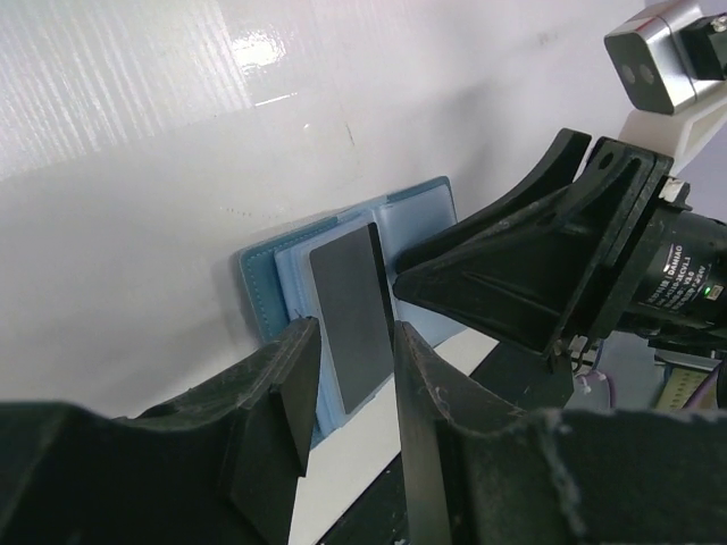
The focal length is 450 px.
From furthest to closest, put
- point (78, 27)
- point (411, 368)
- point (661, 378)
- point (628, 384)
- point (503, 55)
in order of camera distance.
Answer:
1. point (661, 378)
2. point (628, 384)
3. point (503, 55)
4. point (78, 27)
5. point (411, 368)

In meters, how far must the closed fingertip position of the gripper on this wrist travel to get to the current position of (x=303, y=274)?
0.054

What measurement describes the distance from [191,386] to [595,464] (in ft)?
0.582

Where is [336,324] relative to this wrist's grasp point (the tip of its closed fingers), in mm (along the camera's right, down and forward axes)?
(-10, 6, 63)

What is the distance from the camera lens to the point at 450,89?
28.0 cm

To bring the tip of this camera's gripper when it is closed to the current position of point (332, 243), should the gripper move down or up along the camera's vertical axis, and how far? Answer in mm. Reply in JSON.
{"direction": "up", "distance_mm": 32}

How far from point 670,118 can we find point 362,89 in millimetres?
143

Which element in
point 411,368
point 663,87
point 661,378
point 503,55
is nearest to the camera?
point 411,368

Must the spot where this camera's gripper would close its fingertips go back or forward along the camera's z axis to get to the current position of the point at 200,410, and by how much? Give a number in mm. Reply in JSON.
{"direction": "back", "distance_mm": 78}

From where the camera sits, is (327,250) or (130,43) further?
(327,250)

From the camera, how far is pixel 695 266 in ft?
0.650

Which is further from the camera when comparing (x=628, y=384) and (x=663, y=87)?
(x=628, y=384)

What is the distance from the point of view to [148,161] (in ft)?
0.532

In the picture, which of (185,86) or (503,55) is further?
(503,55)

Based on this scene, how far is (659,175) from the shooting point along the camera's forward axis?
17.7cm

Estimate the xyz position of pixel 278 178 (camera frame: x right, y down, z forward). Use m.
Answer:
(-0.040, -0.044, 0.201)

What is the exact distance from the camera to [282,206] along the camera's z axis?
0.204m

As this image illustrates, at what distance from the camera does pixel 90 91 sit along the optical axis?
0.484 ft

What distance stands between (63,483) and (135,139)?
15.5 centimetres

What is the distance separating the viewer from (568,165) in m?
0.228

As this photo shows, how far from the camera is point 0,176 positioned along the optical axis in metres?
0.134

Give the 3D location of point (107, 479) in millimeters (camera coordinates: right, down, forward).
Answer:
(-22, 17, 37)

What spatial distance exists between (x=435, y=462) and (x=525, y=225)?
0.586ft

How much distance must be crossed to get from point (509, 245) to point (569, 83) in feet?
0.889

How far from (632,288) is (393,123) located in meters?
0.148

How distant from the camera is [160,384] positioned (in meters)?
0.173

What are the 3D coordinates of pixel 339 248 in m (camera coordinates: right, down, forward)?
(-0.014, -0.014, 0.212)
